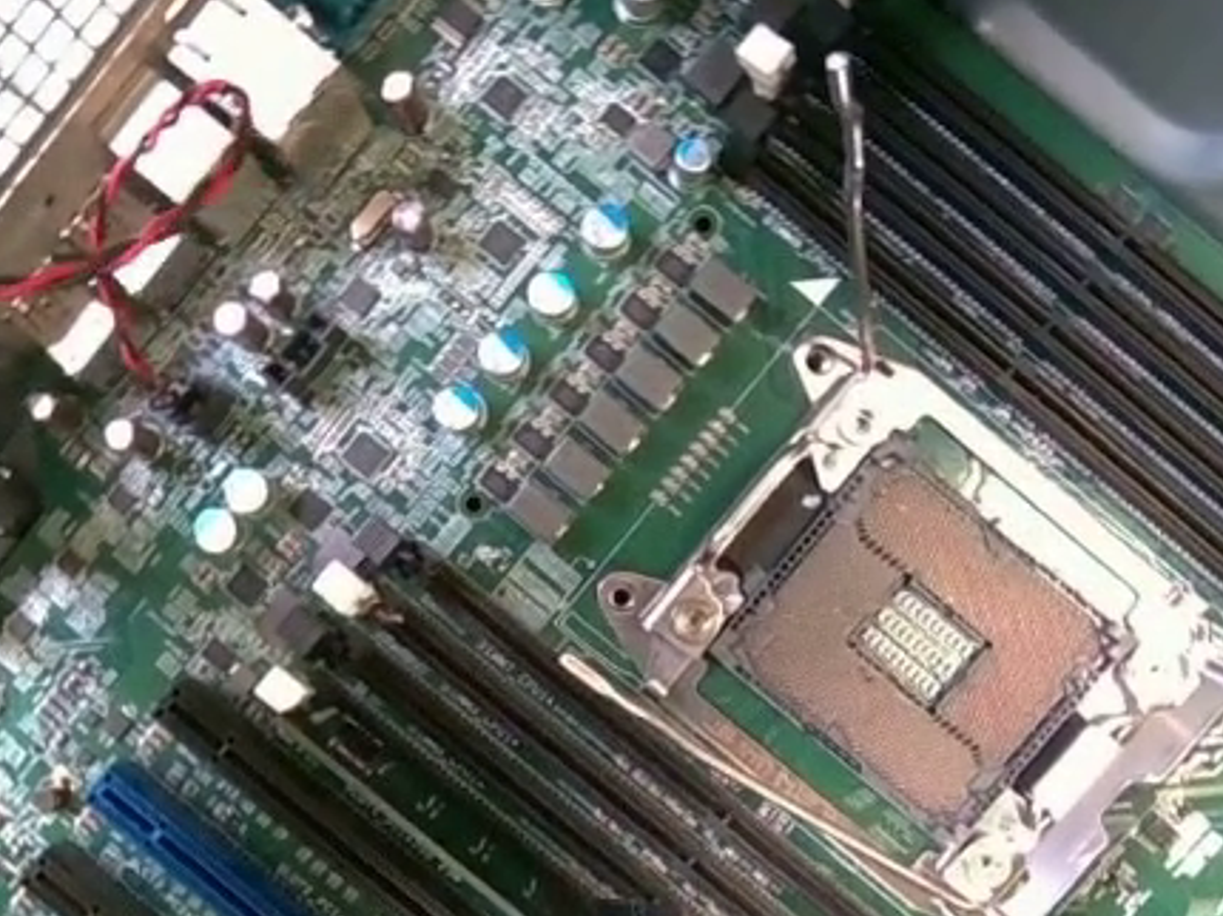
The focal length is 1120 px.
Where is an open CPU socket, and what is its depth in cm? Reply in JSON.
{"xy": [922, 615], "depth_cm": 20.5}
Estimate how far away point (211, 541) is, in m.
0.203
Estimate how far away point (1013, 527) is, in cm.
20.5
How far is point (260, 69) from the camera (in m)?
0.177
